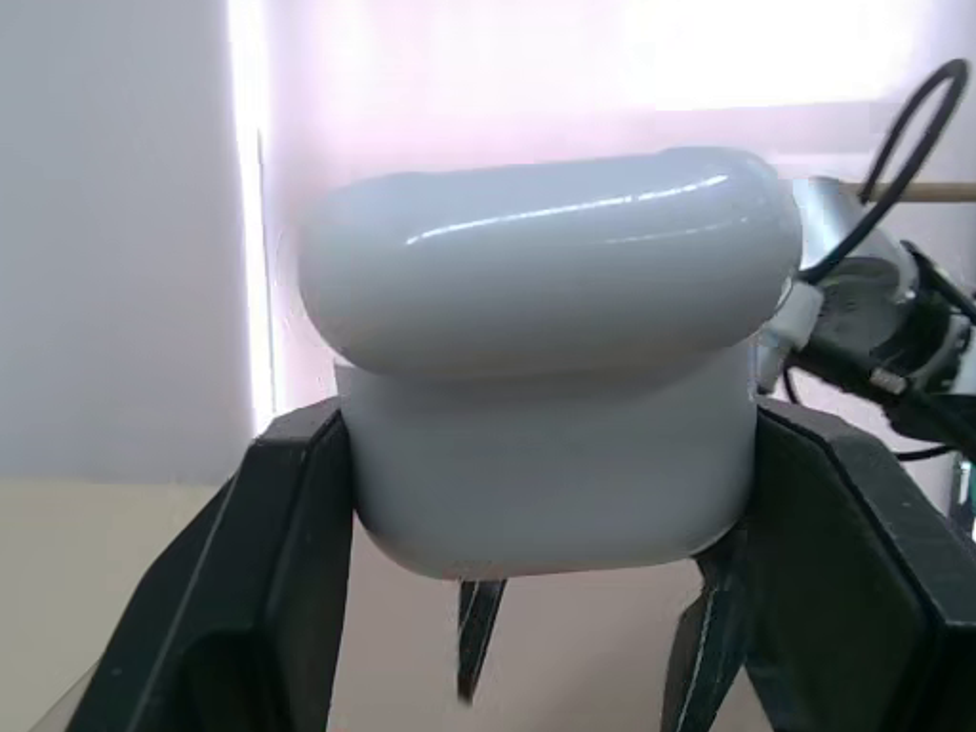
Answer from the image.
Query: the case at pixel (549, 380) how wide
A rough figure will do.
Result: 5cm.
